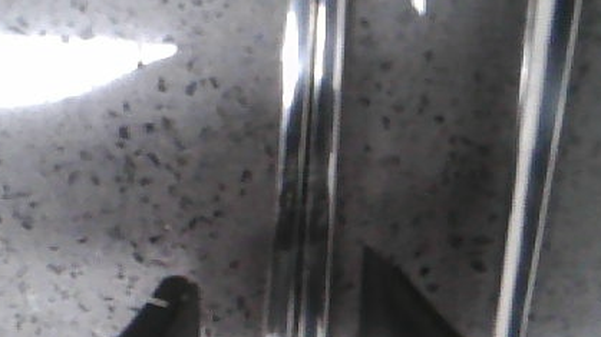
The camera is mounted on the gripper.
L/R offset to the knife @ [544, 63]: Right: 4cm.
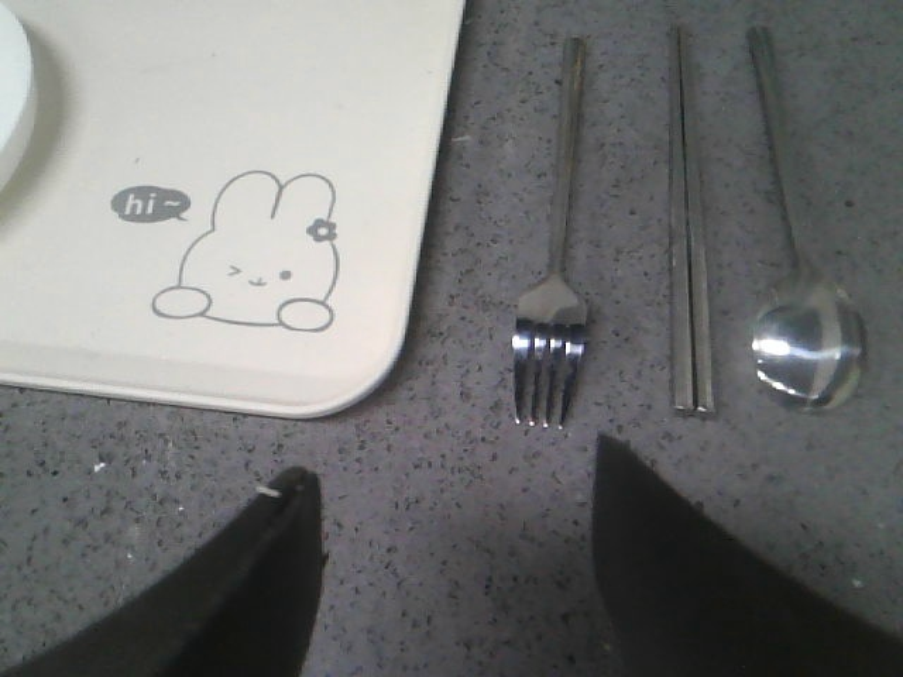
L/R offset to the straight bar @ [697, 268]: Right: 9cm.
